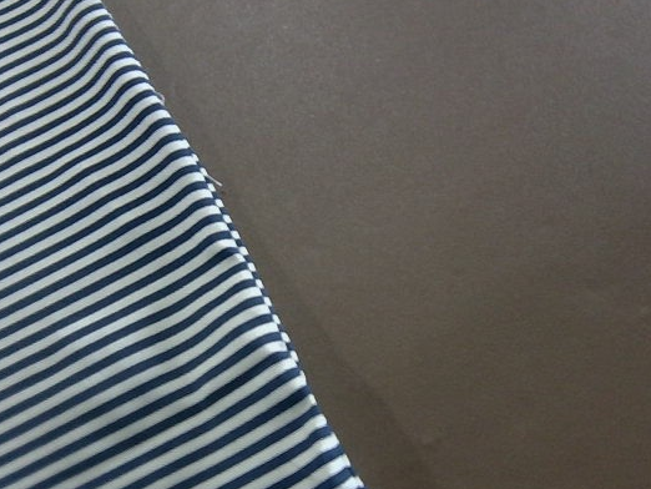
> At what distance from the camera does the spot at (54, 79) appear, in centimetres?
21.0 centimetres
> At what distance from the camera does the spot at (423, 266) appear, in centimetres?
18.0 centimetres
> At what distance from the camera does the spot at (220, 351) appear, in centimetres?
16.9 centimetres
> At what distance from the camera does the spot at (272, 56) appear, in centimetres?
20.9 centimetres
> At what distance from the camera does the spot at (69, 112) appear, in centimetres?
20.5 centimetres
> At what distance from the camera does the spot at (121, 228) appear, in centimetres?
18.9 centimetres
